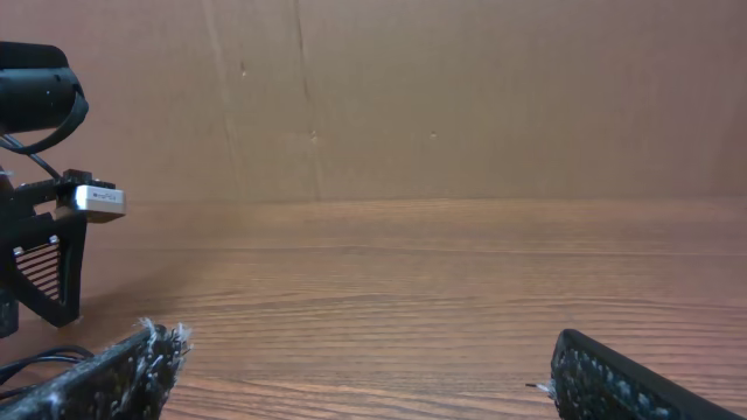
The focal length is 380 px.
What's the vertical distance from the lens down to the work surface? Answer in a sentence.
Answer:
It's 26.1 centimetres up.
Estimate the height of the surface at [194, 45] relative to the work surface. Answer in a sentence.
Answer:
Its height is 26.3 centimetres.
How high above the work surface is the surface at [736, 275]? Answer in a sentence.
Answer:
Its height is 0.0 centimetres.
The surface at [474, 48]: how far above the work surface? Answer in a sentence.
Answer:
Its height is 23.0 centimetres.
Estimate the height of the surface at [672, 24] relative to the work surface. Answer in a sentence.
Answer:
Its height is 24.3 centimetres.
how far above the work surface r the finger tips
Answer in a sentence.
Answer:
The tips are 19.0 centimetres up.
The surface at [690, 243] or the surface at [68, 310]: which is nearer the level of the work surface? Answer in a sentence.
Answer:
It's the surface at [690, 243].
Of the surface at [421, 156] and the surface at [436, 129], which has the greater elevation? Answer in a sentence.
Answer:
It's the surface at [436, 129].
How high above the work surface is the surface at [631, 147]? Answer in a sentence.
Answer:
Its height is 7.9 centimetres.
